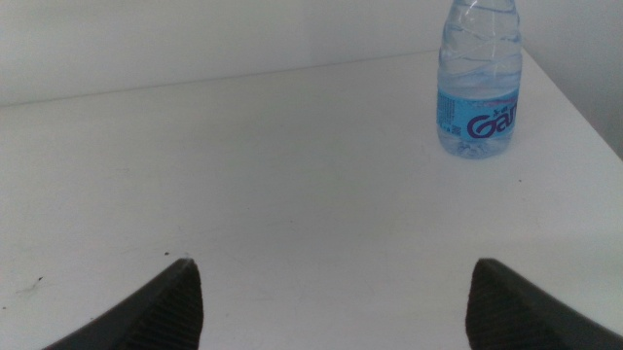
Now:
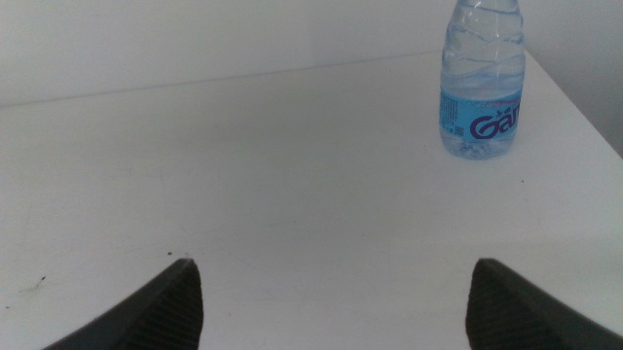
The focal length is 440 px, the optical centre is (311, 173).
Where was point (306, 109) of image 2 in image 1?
[303, 109]
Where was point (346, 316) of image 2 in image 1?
[343, 316]
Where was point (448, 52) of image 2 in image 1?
[445, 52]
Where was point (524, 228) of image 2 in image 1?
[521, 227]
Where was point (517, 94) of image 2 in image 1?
[514, 93]
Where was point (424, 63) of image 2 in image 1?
[422, 63]
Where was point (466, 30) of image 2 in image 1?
[463, 29]
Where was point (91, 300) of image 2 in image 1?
[87, 301]
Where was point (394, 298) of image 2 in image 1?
[392, 298]
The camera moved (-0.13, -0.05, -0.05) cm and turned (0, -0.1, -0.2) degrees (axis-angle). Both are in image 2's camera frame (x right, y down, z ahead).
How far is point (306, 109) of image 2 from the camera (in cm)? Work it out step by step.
Match in image 1: (303, 109)
Lens distortion: small
Without the rotation = (303, 109) rotated by (0, 0.1, 0.2) degrees = (304, 109)
Parallax in x = 304 − 306 = -2 px, too small to triangulate
Estimated depth ≈ 51.3 cm
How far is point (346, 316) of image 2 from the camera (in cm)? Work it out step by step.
Match in image 1: (343, 316)
Lens distortion: small
Without the rotation = (343, 316) rotated by (0, 0.1, 0.2) degrees = (343, 316)
Parallax in x = 343 − 346 = -3 px, too small to triangulate
Estimated depth ≈ 28.7 cm
